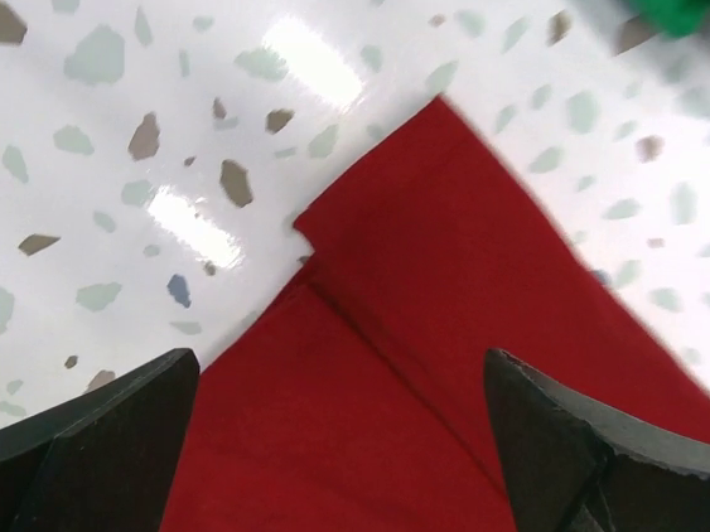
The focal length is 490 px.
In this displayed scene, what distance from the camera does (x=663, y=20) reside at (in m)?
0.179

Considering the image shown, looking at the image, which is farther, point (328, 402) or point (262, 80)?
point (328, 402)

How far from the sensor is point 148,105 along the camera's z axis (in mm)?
211

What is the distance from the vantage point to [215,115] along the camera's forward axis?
0.213 meters

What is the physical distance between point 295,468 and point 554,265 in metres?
0.157

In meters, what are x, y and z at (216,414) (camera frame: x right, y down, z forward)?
(-0.066, 0.070, 0.232)

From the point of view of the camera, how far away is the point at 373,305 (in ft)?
0.742

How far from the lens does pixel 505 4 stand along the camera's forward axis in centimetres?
20.7

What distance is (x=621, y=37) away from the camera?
210mm

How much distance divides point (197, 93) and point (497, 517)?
0.820 ft

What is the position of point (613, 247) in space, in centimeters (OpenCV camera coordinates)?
(12.1, -0.9, 22.7)

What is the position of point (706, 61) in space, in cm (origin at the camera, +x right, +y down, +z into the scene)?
(15.4, -9.0, 21.2)

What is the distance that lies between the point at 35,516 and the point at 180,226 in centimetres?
16.0

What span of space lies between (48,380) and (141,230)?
3.45 inches

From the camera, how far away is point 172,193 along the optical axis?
0.717 feet

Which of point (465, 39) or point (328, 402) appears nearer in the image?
point (465, 39)

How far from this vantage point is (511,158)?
0.717 ft

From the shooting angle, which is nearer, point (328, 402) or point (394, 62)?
point (394, 62)

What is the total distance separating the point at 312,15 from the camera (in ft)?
0.676

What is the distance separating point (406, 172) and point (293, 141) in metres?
0.051

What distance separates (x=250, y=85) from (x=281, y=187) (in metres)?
0.044
